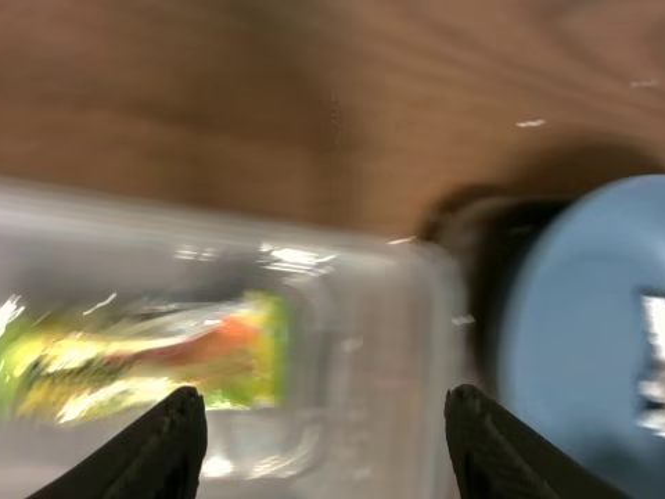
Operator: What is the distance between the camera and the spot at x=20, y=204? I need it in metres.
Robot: Somewhere near 0.211m.
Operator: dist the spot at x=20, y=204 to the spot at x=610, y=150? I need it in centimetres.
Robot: Roughly 35.0cm in a straight line.
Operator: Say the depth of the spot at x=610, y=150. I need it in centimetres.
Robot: I'd say 30.1cm.
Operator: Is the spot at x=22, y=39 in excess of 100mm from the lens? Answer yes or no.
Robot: Yes.
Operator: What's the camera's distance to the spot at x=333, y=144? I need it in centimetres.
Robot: Depth: 25.4cm.
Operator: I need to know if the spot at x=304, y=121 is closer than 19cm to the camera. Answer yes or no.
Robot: No.
